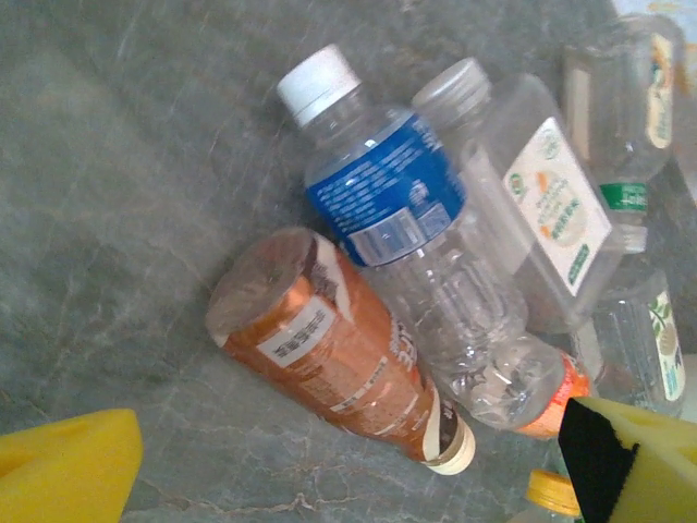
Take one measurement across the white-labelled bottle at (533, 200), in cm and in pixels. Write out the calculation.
True size ≈ 16.2 cm
Edge pixels: (462, 61), (591, 311)
Size in pixels = √((591 − 462)² + (311 − 61)²) = 281 px
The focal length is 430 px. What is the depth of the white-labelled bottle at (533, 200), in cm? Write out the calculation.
Distance from the camera = focal length × true size / size in pixels = 430 × 16.2 / 281 = 24.8 cm
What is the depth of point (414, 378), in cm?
18.4
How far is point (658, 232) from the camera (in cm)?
41.1
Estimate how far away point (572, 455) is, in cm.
8.7
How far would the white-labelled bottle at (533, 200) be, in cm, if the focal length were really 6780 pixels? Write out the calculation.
Distance from the camera = focal length × true size / size in pixels = 6780 × 16.2 / 281 = 390.9 cm
